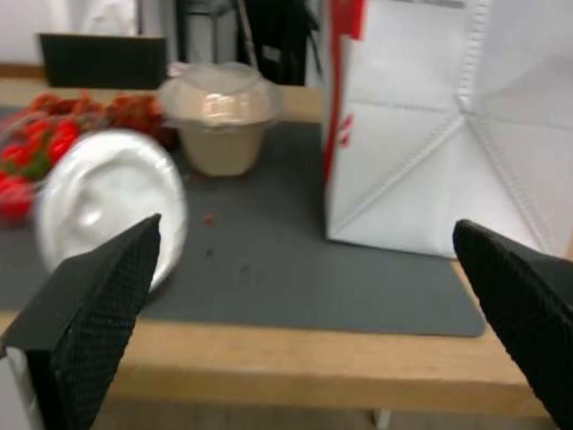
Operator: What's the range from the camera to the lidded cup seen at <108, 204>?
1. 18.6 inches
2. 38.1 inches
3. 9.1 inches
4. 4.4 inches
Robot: 3.
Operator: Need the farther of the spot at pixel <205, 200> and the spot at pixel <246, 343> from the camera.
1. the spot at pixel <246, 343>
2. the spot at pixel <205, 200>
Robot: 2.
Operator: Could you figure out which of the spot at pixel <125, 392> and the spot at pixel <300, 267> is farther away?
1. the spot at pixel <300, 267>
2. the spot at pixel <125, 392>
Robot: 1.
